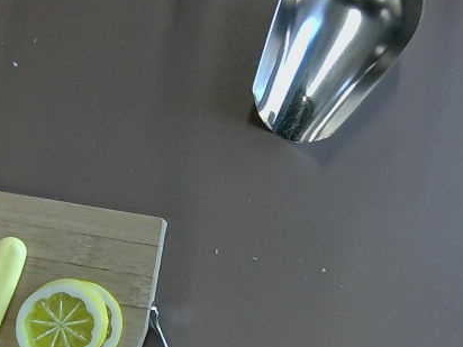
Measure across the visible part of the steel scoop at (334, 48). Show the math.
True size ≈ 8.9 cm
Opposite edges: (270, 28), (390, 66)
Apparent size = √((390 - 270)² + (66 - 28)²) = 126 px
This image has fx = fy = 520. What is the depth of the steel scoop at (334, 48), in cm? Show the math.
Distance = focal length × true size / apparent size = 520 × 8.9 / 126 = 36.7 cm
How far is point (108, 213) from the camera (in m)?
0.367
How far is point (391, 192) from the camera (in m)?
0.391
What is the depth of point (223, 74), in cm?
39.3
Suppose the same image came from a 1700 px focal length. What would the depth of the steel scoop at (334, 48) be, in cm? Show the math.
Distance = focal length × true size / apparent size = 1700 × 8.9 / 126 = 120.1 cm
